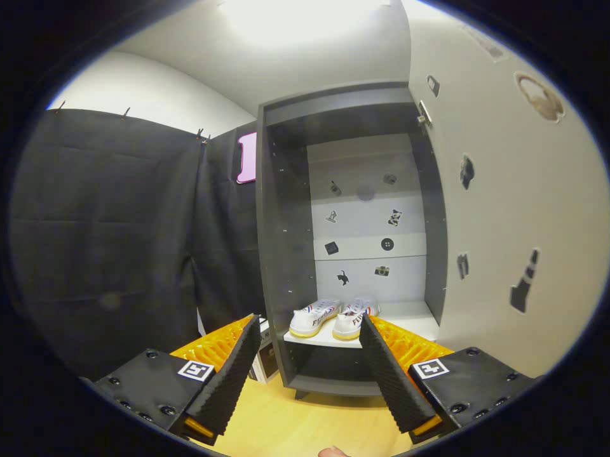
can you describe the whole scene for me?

a tall dark grey cabinet stands open against a wall, with a pair of white sneakers on a white shelf near the bottom and small dark stickers or pictures on its back panel. a black curtain hangs on the left, and a pale panel with more pictures is on the right. the black and orange fingers of a gripper reach in from the bottom over a yellowish wood-look surface.

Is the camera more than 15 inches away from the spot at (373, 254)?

Yes.

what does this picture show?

a gripper in front of a tall dark grey cabinet with a pair of white shoes inside.

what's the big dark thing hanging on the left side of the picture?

it's a black curtain.

